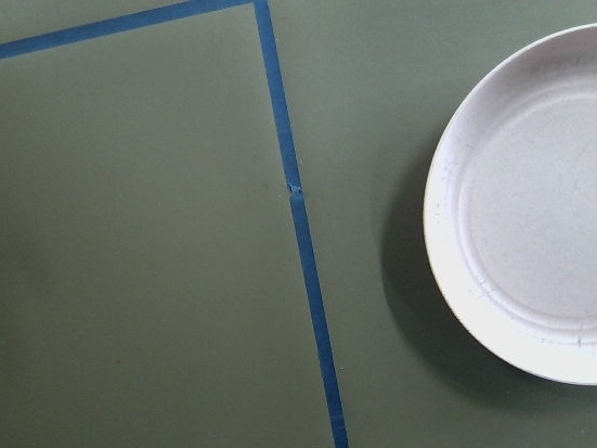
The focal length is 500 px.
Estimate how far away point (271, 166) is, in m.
0.350
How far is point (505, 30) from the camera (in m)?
0.336
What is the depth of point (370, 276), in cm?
35.4
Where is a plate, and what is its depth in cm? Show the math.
Location: (511, 197)
Edges: (510, 56), (510, 362)
Size in the image = 362 - 56 = 306 px
True size ≈ 19.7 cm
Depth = focal length * true size / size in the image = 500 * 19.7 / 306 = 32.2 cm
